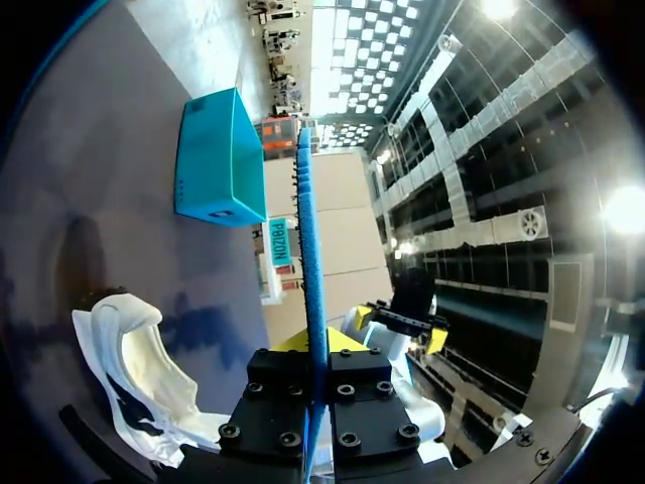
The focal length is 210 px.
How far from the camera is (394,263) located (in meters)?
8.052

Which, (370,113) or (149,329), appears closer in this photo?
(149,329)

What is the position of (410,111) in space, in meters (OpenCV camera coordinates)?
(3.049, -4.603, 5.691)

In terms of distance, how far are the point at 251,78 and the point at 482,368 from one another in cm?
965.2

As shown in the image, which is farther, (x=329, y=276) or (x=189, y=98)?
(x=329, y=276)

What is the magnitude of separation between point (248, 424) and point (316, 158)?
295.4cm

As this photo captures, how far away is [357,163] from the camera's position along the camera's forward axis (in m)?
2.730

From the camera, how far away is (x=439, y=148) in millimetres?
4896

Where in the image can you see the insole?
(308, 231)

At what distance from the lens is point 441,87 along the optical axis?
4.078 metres

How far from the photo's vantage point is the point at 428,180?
570.7 centimetres

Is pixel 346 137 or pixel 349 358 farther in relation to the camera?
pixel 346 137

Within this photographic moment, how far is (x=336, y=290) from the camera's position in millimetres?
2314

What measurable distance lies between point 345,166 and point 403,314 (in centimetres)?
268.7

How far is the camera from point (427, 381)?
581.1 centimetres

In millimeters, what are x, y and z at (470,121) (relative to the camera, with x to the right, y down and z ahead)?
(3721, -3130, 3633)

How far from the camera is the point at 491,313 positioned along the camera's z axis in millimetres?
3802

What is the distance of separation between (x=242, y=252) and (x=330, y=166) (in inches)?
87.22
